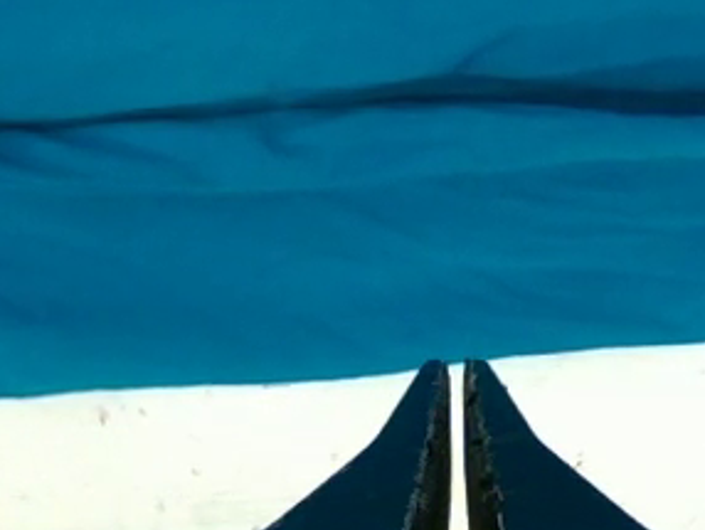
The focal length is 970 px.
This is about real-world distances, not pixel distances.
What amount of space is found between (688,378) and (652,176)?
0.064m

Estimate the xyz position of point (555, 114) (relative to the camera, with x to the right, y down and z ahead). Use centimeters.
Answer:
(5.0, -3.7, 23.5)

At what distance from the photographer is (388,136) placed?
0.828 ft

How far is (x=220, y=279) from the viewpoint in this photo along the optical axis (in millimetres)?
290

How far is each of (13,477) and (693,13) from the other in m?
0.267

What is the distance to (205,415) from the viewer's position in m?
0.318

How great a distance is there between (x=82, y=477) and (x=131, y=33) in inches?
6.16

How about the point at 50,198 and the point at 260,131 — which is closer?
the point at 260,131

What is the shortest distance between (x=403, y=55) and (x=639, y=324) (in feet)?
0.318

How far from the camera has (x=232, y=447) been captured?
32.0 cm

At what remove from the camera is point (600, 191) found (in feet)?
0.828

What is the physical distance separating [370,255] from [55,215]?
9.4cm

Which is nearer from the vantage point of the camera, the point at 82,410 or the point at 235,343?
the point at 235,343

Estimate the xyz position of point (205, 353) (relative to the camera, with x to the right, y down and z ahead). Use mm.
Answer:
(-43, 26, 298)

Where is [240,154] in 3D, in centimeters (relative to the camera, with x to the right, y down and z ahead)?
(-3.0, -3.0, 26.6)

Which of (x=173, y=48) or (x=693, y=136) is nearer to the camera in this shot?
(x=693, y=136)

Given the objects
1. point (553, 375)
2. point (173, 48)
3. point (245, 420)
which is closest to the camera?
point (173, 48)

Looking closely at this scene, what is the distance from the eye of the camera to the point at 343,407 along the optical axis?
0.996 feet

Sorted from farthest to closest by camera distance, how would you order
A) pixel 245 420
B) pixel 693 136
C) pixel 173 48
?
pixel 245 420 > pixel 173 48 > pixel 693 136

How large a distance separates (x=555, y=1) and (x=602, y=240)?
65mm

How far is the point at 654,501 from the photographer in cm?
29.0

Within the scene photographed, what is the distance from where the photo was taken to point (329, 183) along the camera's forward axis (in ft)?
0.858

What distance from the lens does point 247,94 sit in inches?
10.29
